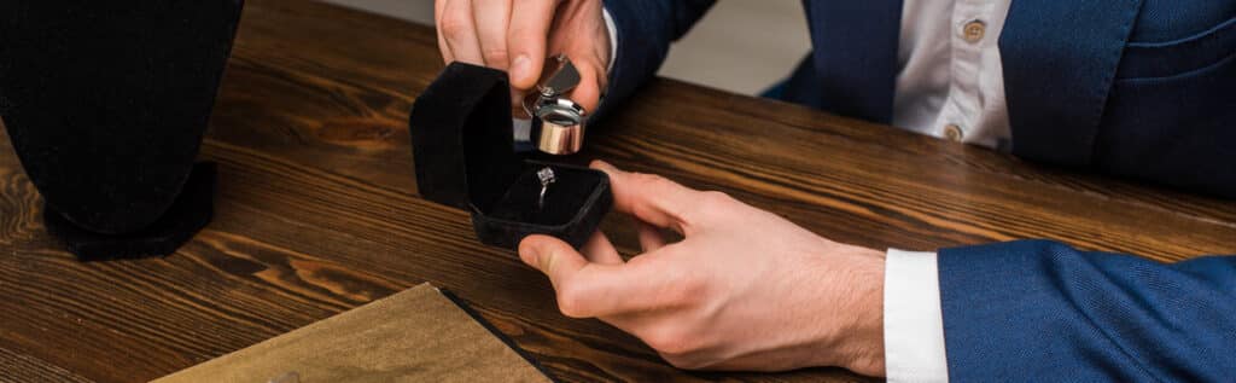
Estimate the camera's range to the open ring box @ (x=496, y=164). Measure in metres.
around 0.654 meters
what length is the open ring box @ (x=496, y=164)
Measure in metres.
around 0.085 meters
